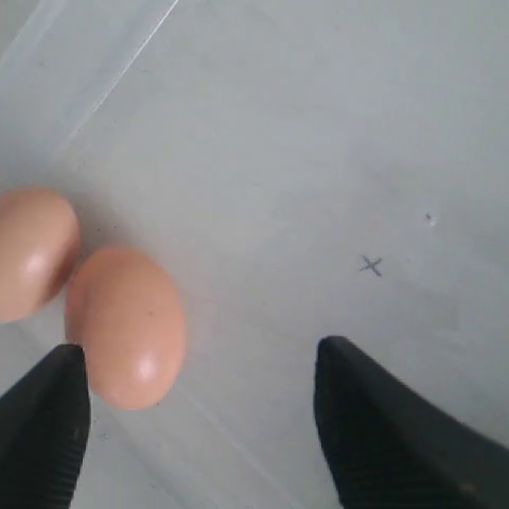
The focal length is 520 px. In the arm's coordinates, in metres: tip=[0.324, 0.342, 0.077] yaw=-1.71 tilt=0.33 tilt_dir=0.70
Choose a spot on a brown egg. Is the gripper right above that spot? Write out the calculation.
Brown egg: at (17, 249)
Where the gripper would land: (250, 288)
Gap right in the picture ~ -0.080 m
Gap up in the picture ~ 0.017 m
Picture right, in the arm's axes = (cos(yaw), sin(yaw)) = (cos(-1.71), sin(-1.71)) = (-0.139, -0.990)
Picture up, in the arm's axes = (-sin(yaw), cos(yaw)) = (0.990, -0.139)
Move = gap right * picture right + gap up * picture up = -0.080 * (-0.139, -0.990) + 0.017 * (0.990, -0.139) = (0.028, 0.077) m
New position = tip + move = (0.324, 0.342) + (0.028, 0.077) = (0.352, 0.419) m
Distance to move = sqrt(0.028**2 + 0.077**2) = 0.082 m
Lined up (within 0.02 m)? 0.082 >= 0.02, so no
